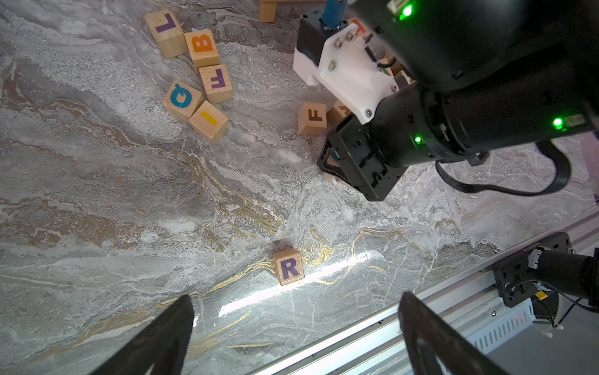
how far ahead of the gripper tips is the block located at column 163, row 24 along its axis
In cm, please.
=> About 21cm.
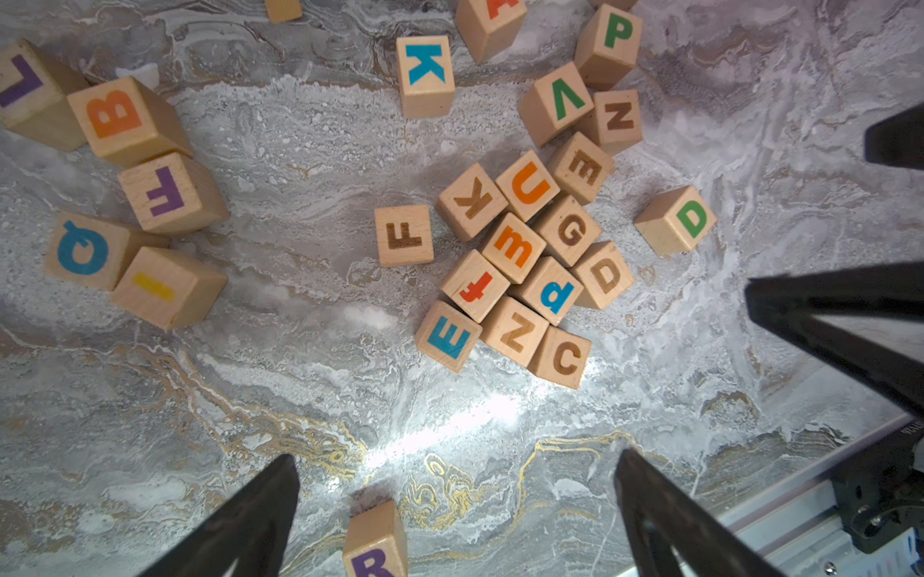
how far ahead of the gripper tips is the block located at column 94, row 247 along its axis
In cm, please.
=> About 8cm.
